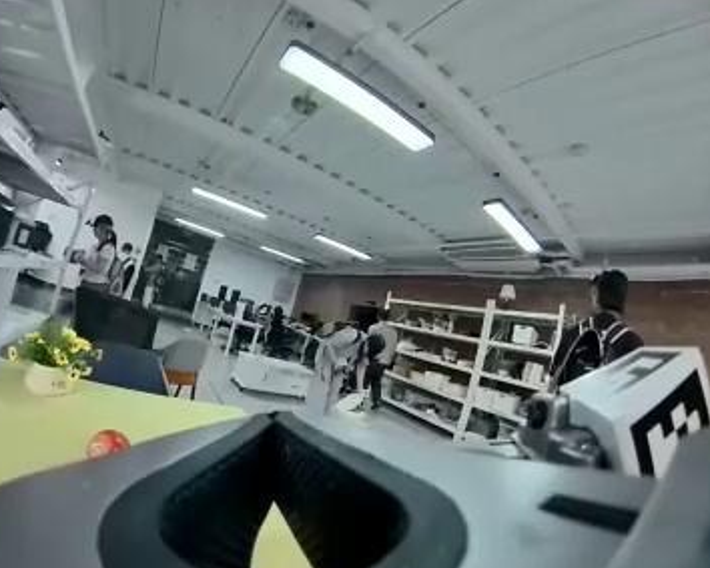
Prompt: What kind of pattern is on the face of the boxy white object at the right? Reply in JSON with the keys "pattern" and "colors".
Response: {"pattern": "blocky square marker", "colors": ["black", "white"]}

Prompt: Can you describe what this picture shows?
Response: It shows a tilted view of a large indoor workspace with people, storage shelves, desks and chairs, with part of a gripper in the foreground and a pot of yellow flowers on a yellow-green table at the left.

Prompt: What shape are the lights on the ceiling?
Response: The ceiling lights are long, thin rectangles.

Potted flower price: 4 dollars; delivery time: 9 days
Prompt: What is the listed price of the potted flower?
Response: 4 dollars

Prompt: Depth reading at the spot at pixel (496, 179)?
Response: roughly 10 feet

